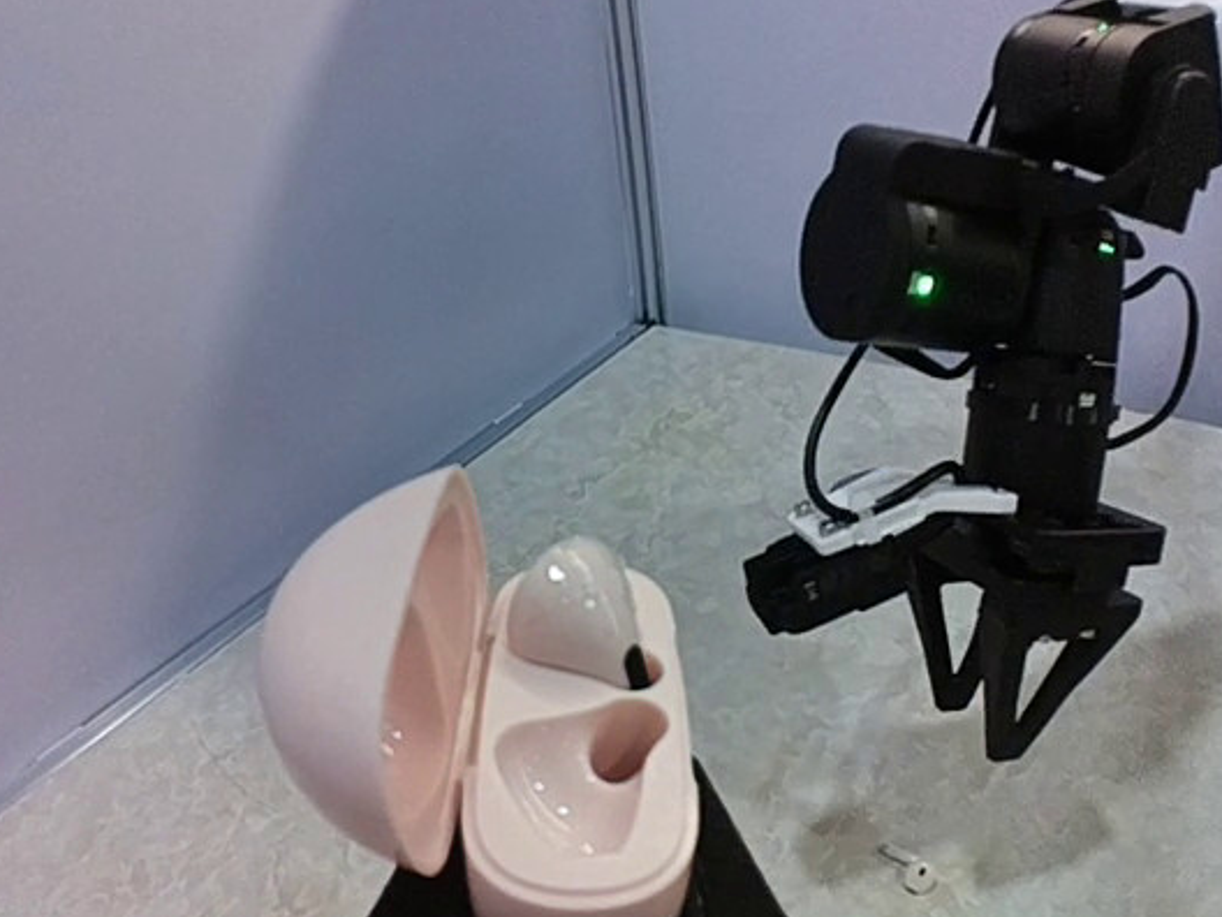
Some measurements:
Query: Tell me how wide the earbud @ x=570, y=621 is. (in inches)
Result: Approximately 0.5 inches.
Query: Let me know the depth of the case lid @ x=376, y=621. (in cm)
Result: Looks like 6.1 centimetres.
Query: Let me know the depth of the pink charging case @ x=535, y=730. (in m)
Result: Roughly 0.070 metres.
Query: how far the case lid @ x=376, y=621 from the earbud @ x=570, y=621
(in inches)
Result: About 0.9 inches, straight-line.
